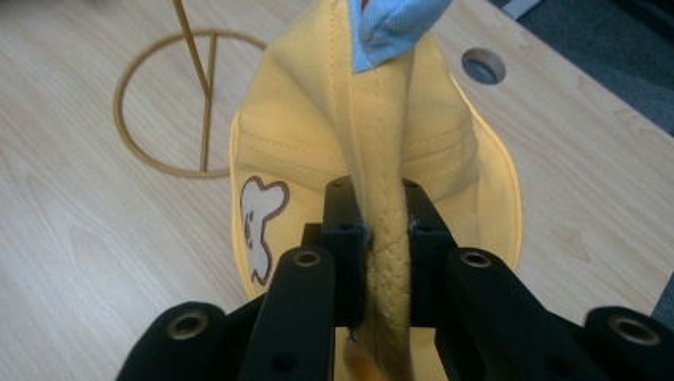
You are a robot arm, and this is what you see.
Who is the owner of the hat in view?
The photo cannot show that.

Estimate the camera's range to the spot at (96, 51). Roughly is fine.
32 cm

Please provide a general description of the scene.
A black two-fingered gripper is pinching a yellow fabric hat that has a light blue part at the top and a pale embroidered animal figure on its side. Beneath it is a light wood-grain surface with a round hole, and a thin golden-brown stand with a circular base is at the upper left. A dark floor is partly visible at the right.

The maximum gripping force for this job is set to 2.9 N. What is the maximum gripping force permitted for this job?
2.9 N

What's the distance to the quilted yellow brim at (387, 262) from the camera position? Roughly is fine.
8 cm

I need the actual distance from the quilted yellow brim at (387, 262) to the spot at (75, 123), not the on-screen one. Roughly is fine.
32 cm

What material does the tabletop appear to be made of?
It appears to be made of wood or a wood-look laminate.

